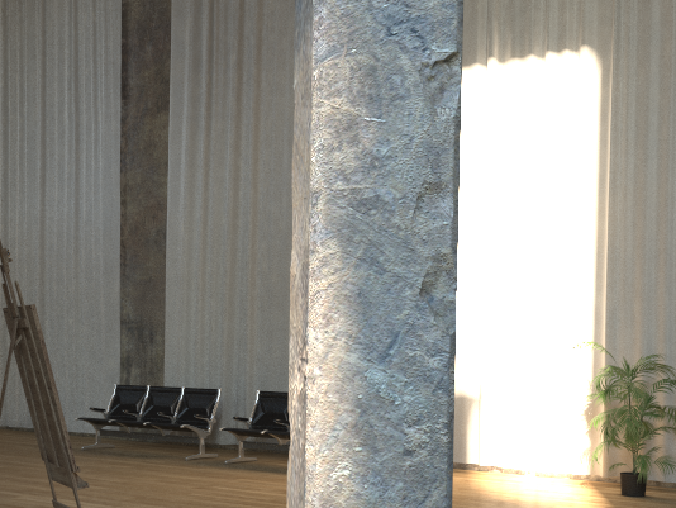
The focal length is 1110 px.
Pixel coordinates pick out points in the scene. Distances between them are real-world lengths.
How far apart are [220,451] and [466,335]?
146 inches

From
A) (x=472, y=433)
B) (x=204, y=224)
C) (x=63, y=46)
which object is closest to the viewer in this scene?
(x=472, y=433)

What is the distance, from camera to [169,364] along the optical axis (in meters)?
14.8

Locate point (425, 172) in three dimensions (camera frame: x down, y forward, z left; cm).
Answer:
(-17, 244, -19)

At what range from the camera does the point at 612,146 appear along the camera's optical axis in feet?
37.7

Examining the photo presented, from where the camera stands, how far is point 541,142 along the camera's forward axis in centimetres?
1208

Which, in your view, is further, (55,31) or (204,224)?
(55,31)

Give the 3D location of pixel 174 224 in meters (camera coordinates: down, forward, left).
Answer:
(-0.38, 14.91, 2.19)

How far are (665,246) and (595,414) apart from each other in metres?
1.82

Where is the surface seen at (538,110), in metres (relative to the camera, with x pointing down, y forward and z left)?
(-1.48, 12.12, -2.10)

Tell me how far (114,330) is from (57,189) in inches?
92.4

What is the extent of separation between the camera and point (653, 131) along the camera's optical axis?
11347 mm

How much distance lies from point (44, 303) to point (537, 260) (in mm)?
7784

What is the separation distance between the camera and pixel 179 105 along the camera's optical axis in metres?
15.0

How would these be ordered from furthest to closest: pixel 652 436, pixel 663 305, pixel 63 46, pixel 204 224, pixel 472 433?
pixel 63 46, pixel 204 224, pixel 472 433, pixel 663 305, pixel 652 436

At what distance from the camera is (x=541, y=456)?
11.6 m

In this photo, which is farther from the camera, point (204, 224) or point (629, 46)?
point (204, 224)

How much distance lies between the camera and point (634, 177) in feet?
37.5

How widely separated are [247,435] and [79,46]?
677 centimetres

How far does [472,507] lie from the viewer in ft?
30.6

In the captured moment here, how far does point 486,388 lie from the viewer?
1204 centimetres

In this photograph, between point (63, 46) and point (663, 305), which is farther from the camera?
point (63, 46)

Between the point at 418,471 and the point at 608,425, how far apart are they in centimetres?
860
